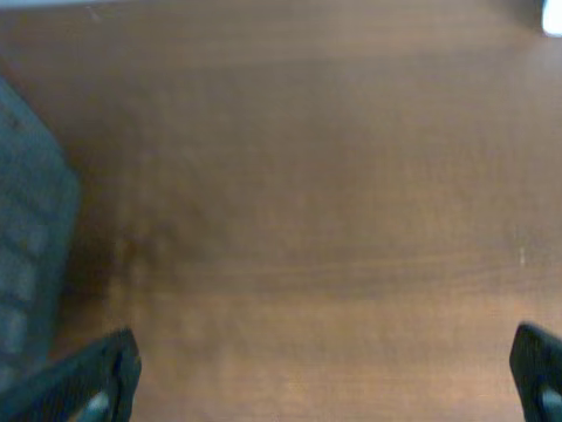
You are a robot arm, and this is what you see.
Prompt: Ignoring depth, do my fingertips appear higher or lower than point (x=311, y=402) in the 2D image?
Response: higher

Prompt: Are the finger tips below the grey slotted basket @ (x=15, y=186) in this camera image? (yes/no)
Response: yes

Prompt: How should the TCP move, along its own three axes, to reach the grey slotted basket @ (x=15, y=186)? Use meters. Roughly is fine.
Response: left: 0.23, down: 0.03, forward: 0.19

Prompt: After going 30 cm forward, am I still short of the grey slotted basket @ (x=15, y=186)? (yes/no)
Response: no

